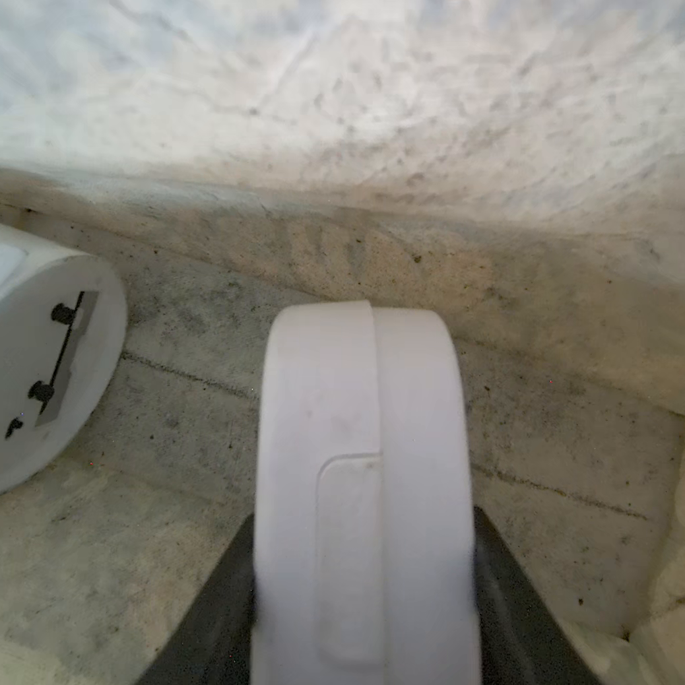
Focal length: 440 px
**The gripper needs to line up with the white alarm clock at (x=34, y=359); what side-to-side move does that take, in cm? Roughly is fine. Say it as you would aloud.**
Twelve centimetres to the left

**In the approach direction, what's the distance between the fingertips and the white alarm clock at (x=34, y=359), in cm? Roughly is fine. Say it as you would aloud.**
Seven centimetres

